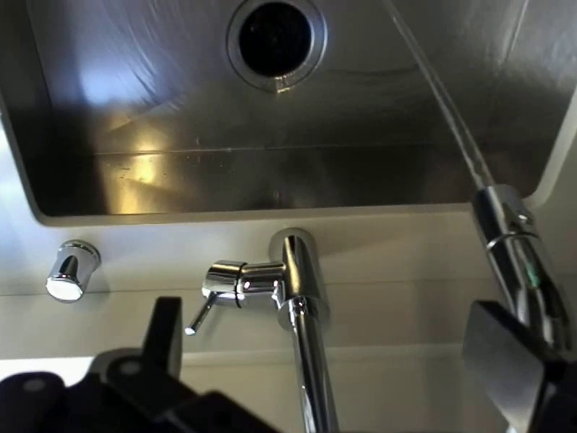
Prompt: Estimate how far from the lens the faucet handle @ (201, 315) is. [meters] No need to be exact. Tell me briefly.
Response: The camera sees the faucet handle @ (201, 315) at a depth of 0.53m.

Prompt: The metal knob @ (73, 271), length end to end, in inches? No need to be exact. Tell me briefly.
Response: Taking its longest dimension, the metal knob @ (73, 271) measures about 3in.

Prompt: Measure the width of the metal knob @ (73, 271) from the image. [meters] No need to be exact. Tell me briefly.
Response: To grasp the metal knob @ (73, 271), the gripper must open about 0.04m.

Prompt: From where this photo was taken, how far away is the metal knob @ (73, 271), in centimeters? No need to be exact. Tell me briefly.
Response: The range from the camera to the metal knob @ (73, 271) is 56cm.

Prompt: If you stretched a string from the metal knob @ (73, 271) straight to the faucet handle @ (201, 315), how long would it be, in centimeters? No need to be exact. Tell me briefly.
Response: The distance from the metal knob @ (73, 271) to the faucet handle @ (201, 315) is 15cm.

